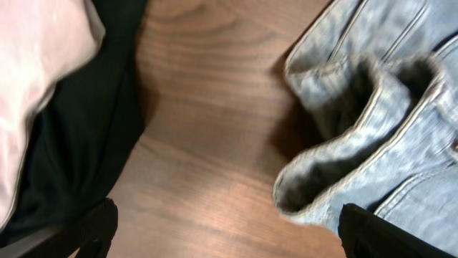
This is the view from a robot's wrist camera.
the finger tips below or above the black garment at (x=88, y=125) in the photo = below
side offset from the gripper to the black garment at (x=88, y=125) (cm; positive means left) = 11
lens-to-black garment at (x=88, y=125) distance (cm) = 18
